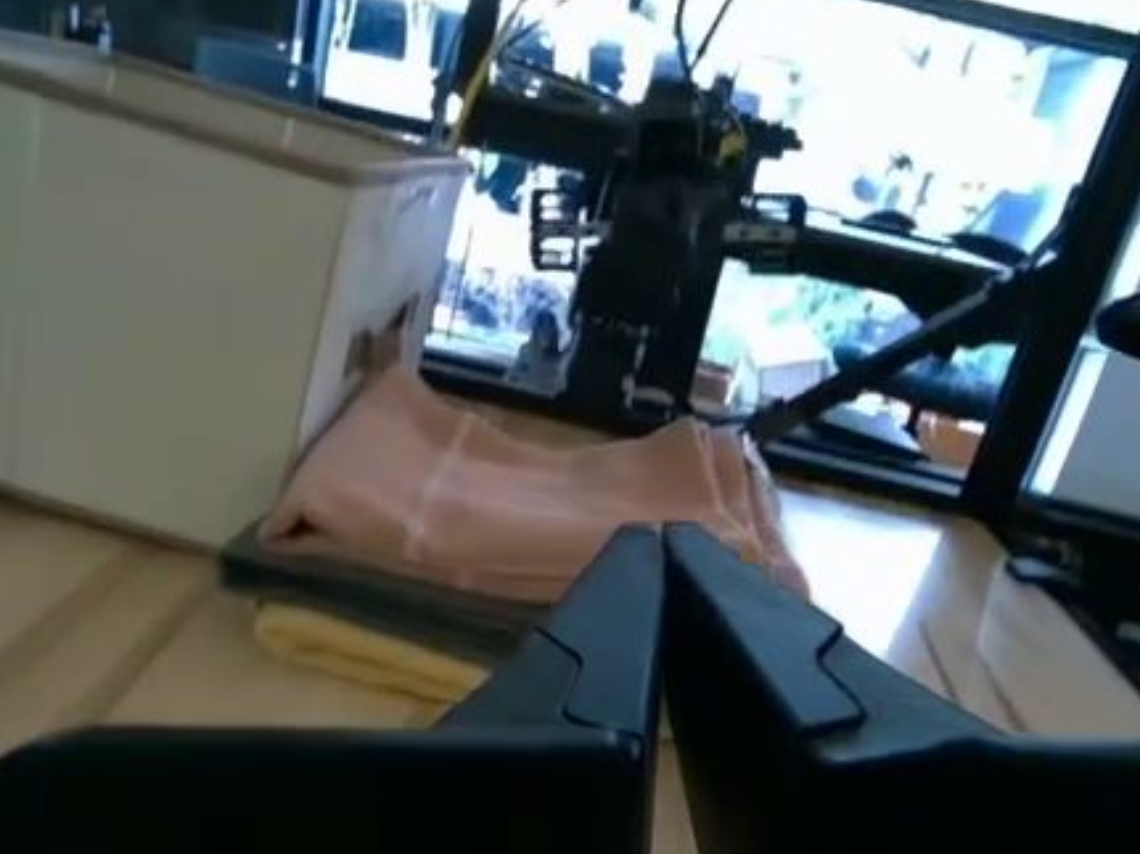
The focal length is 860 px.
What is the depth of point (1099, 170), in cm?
69.6
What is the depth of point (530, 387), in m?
0.781
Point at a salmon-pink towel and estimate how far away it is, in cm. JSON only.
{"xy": [440, 501], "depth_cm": 40.6}
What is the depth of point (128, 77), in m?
0.612
